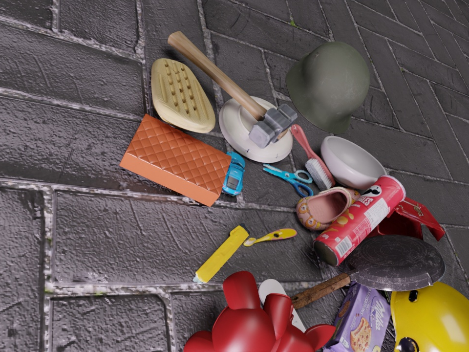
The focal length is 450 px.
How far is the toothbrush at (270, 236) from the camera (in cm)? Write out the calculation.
Opposite edges: (243, 242), (296, 231)
Real size parallel to the image plane ≈ 10.5 cm
Size in the image = √((296 − 243)² + (242 − 231)²) = 54 px
Distance = focal length × real size ÷ size in the image = 450 × 10.5 ÷ 54 = 87.5 cm
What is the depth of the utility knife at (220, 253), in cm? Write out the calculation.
Opposite edges: (245, 227), (197, 283)
Real size parallel to the image plane ≈ 12.9 cm
Size in the image = √((245 − 197)² + (283 − 227)²) = 74 px
Distance = focal length × real size ÷ size in the image = 450 × 12.9 ÷ 74 = 78.4 cm
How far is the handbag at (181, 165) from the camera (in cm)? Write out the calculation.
Opposite edges: (131, 140), (222, 186)
Real size parallel to the image plane ≈ 18.4 cm
Size in the image = √((222 − 131)² + (186 − 140)²) = 102 px
Distance = focal length × real size ÷ size in the image = 450 × 18.4 ÷ 102 = 81.2 cm
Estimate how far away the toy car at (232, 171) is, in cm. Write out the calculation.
Opposite edges: (236, 152), (231, 195)
Real size parallel to the image plane ≈ 8.6 cm
Size in the image = √((236 − 231)² + (195 − 152)²) = 43 px
Distance = focal length × real size ÷ size in the image = 450 × 8.6 ÷ 43 = 90.0 cm
